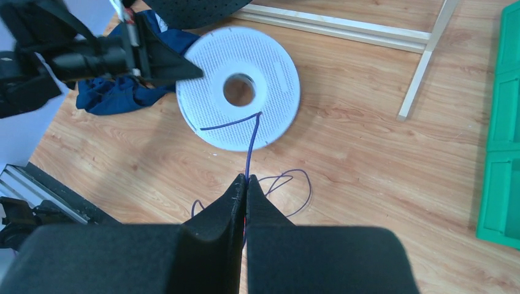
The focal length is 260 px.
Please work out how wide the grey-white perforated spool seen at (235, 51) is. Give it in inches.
About 6.4 in

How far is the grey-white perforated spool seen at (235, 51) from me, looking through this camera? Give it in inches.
About 16.8 in

